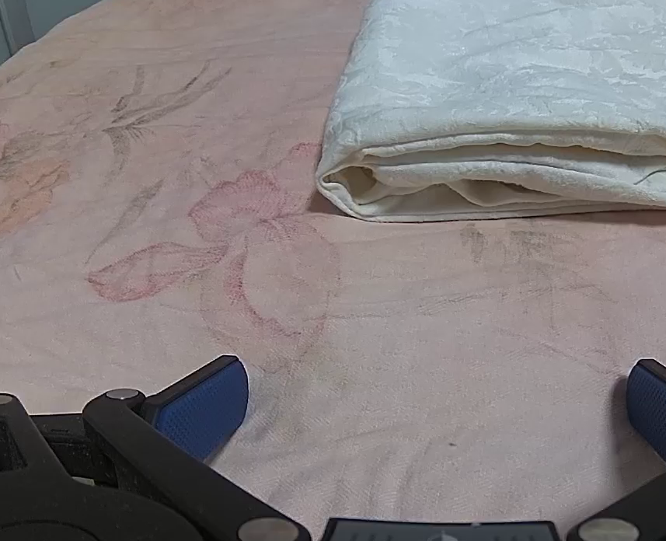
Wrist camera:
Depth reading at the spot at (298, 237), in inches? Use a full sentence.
As far as I can tell, the spot at (298, 237) is 7.6 inches from the camera.

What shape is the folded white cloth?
It is folded into a roughly rectangular shape with rounded folds at its edge.

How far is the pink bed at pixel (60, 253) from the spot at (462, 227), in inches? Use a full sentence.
The Euclidean distance from the pink bed at pixel (60, 253) to the spot at (462, 227) measures 5.8 inches.

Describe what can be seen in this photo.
A folded white cloth lies on a pale pink fabric surface with a faded floral print. The black gripper is open at the bottom of the view, with a finger on either side.

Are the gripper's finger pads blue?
Yes, the pads on the gripper's fingers are dark blue.

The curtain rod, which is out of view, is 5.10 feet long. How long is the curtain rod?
The curtain rod is 5.10 feet long.

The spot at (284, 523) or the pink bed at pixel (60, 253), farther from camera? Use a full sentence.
Comparing the spot at (284, 523) with the pink bed at pixel (60, 253), the object at greater depth is the pink bed at pixel (60, 253).

